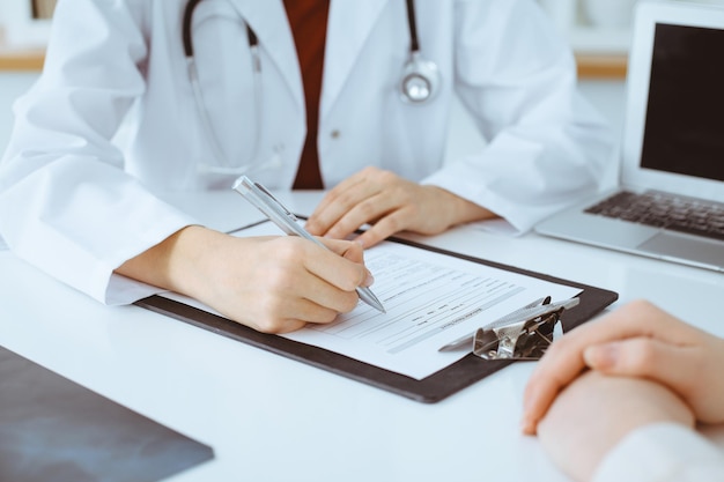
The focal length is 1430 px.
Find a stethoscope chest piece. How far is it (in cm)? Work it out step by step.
Pixel: (419, 80)
Edge pixels: (415, 103), (419, 52)
Size in the image = √((419 − 415)² + (103 − 52)²) = 51 px
Actual size ≈ 4.7 cm
Distance = focal length × actual size ÷ size in the image = 1430 × 4.7 ÷ 51 = 131.8 cm
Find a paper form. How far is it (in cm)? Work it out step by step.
Pixel: (421, 306)
Edge pixels: (286, 334), (577, 289)
Size in the image = √((577 − 286)² + (334 − 289)²) = 294 px
Actual size ≈ 19.6 cm
Distance = focal length × actual size ÷ size in the image = 1430 × 19.6 ÷ 294 = 95.3 cm
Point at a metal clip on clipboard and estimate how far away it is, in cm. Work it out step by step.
Pixel: (517, 332)
Edge pixels: (441, 350), (578, 302)
Size in the image = √((578 − 441)² + (350 − 302)²) = 145 px
Actual size ≈ 9.1 cm
Distance = focal length × actual size ÷ size in the image = 1430 × 9.1 ÷ 145 = 89.7 cm
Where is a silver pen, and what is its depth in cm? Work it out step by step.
Pixel: (289, 223)
Edge pixels: (238, 178), (385, 311)
Size in the image = √((385 − 238)² + (311 − 178)²) = 198 px
Actual size ≈ 13.2 cm
Distance = focal length × actual size ÷ size in the image = 1430 × 13.2 ÷ 198 = 95.3 cm
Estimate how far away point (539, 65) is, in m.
1.316
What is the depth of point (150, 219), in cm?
102.4
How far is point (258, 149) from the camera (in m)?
1.325
